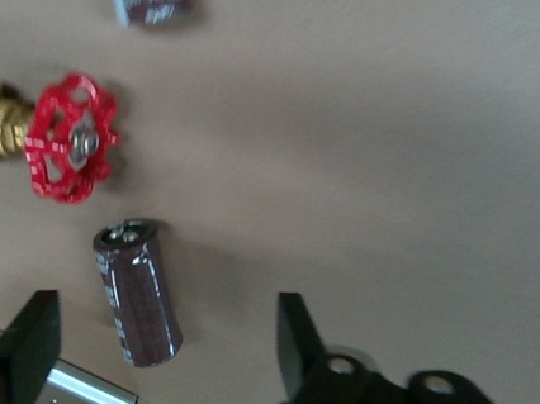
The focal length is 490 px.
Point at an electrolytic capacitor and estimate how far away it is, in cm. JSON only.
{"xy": [137, 291], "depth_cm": 21.6}
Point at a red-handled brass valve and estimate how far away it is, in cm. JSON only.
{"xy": [42, 139], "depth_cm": 17.5}
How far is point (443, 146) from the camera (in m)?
0.210
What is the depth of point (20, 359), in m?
0.123
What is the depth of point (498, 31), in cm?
19.5
